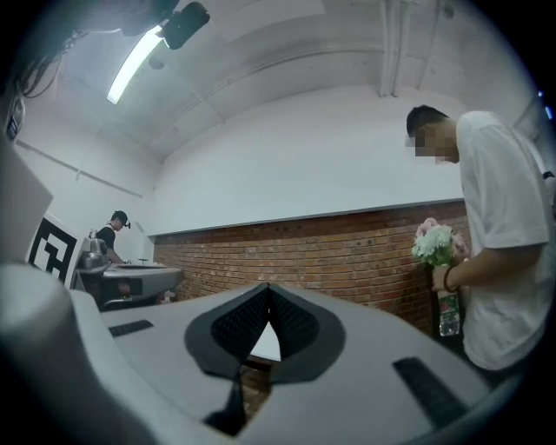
Q: Distance from camera: which is greater, the point at 225,138 or the point at 165,240?
A: the point at 165,240
Q: Depth reading at the point at 287,182, in cm? No need to be exact.
A: about 103 cm
Q: Depth reading at the point at 290,230, in cm? No need to be exact.
A: about 108 cm
Q: The point at 295,261 is it farther from camera than the point at 245,237? Answer yes or no.
A: no
Q: How far is the point at 248,182 from me, looking through this camera, in cm? No need to be exact.
A: about 118 cm
Q: what is distance between the point at 295,261 and the point at 225,138
Report lengths in cm. No need to be exact.
A: about 169 cm
